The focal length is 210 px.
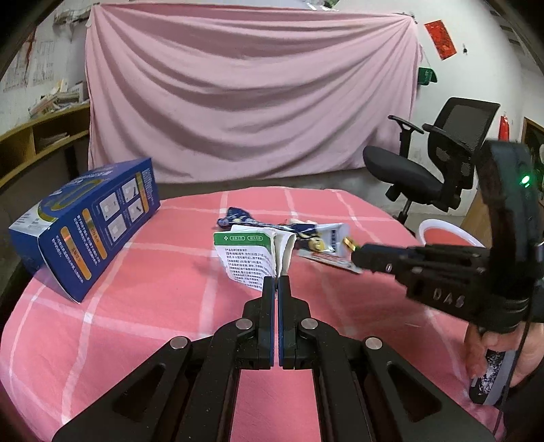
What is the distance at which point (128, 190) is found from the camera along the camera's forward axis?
0.195m

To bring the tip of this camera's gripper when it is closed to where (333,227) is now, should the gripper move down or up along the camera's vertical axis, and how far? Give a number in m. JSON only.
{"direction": "up", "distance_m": 0.037}

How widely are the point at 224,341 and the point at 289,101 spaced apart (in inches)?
41.53

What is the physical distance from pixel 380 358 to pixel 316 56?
45.58 inches

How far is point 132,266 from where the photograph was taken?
17.2cm

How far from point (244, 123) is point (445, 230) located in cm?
91.3

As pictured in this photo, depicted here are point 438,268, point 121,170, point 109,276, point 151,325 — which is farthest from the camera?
point 121,170

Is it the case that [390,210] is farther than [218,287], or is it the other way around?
[390,210]

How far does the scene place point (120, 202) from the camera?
18.2 cm

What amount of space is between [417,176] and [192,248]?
0.780 m

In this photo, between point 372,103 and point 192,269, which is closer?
point 192,269

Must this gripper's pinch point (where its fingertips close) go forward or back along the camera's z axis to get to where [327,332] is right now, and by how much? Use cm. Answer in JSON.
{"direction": "back", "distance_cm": 5.8}

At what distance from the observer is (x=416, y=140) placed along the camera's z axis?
109.1 centimetres

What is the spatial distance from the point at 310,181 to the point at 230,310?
1.139m

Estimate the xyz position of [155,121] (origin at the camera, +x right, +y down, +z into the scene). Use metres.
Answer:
(-0.554, -0.510, 0.775)

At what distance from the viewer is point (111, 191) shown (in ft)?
0.547

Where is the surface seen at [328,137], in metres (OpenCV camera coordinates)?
(0.289, -0.484, 1.001)

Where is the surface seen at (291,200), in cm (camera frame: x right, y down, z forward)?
(3.0, -4.9, 34.4)

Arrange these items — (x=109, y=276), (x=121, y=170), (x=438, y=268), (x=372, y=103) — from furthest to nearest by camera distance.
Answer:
(x=372, y=103), (x=121, y=170), (x=109, y=276), (x=438, y=268)

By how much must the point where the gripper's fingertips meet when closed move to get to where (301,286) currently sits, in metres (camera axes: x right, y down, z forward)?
(0.026, 0.017, 0.056)

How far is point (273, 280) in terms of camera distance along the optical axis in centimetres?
11.5

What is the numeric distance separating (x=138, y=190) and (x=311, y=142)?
37.66 inches

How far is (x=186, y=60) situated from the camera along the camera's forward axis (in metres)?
0.656

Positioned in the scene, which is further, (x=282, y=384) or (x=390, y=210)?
(x=390, y=210)

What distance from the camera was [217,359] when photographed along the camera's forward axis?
0.188 feet

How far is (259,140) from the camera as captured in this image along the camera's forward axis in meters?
0.955

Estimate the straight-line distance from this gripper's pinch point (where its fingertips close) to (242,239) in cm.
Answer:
3.6
